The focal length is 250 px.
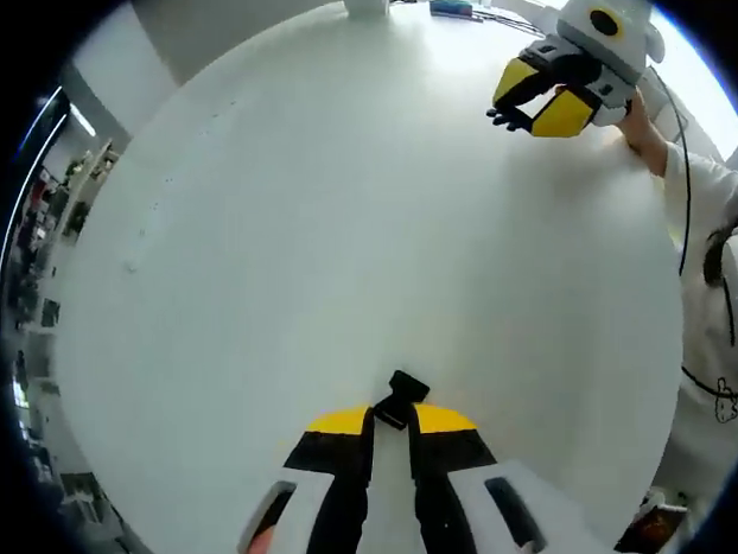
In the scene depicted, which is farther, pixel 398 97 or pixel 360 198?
pixel 398 97

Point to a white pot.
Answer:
[367, 1]

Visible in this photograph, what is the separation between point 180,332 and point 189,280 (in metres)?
0.043

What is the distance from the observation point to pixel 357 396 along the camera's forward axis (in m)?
0.125

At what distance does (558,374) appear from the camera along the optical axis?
0.361 ft

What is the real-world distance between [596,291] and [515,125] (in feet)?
0.404

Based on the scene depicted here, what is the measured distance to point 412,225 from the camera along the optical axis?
0.508 ft

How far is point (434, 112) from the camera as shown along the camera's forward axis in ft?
0.639

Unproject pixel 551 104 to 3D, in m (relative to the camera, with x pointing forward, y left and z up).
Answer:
(0.083, -0.094, 0.095)

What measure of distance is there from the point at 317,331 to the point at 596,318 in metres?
0.183

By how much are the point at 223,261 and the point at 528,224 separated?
8.71 inches

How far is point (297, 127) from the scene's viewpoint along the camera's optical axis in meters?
0.211

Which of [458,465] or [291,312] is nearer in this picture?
[458,465]

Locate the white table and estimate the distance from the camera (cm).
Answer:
[290, 229], 16.7 cm

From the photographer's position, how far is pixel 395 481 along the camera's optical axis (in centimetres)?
10.5

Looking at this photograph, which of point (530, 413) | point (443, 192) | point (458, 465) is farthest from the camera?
point (443, 192)

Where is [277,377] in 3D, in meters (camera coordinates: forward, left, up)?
(0.134, 0.056, -0.059)

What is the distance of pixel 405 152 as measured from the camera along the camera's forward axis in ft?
0.585

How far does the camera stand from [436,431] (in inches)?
2.96
